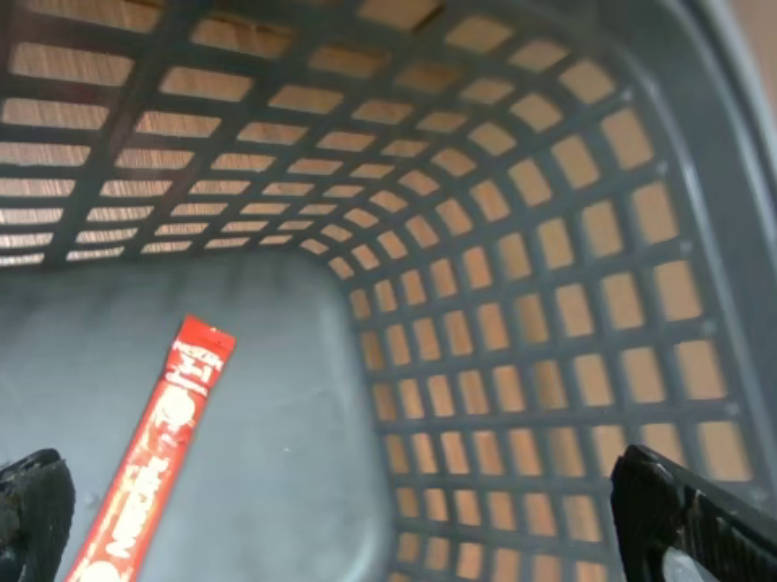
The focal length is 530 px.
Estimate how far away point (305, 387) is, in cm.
33.3
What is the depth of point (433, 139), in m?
0.235
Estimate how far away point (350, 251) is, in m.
0.333
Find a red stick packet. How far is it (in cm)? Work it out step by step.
Pixel: (201, 348)
Opposite edges: (128, 447), (178, 470)
Span in the image = √((178 − 128)² + (470 − 447)²) = 55 px
Physical span ≈ 2.8 cm
Distance from the camera = focal length × physical span / span in the image = 530 × 2.8 / 55 = 27.0 cm
